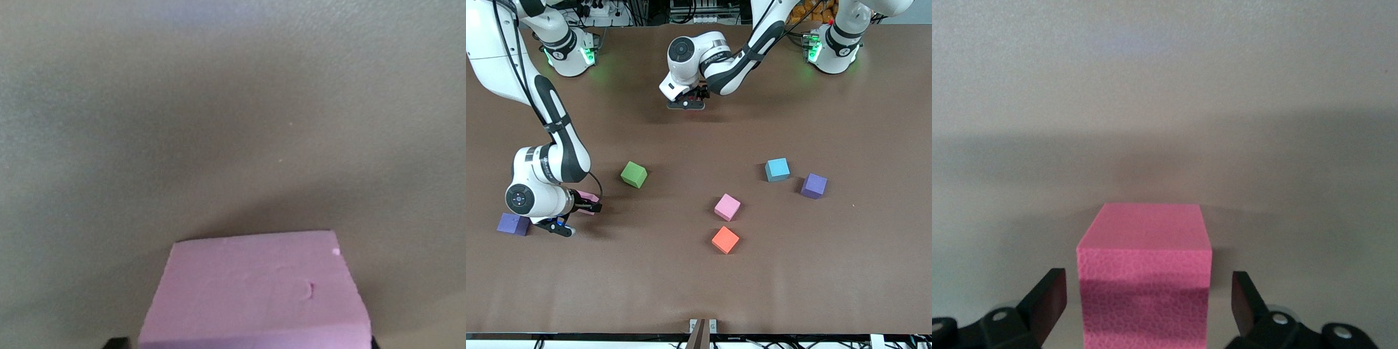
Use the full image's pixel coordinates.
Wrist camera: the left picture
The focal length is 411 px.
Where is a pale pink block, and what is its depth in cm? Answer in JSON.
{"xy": [257, 298], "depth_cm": 12.0}
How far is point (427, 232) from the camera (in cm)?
16.3
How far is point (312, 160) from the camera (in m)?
0.15
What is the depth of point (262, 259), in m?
0.14
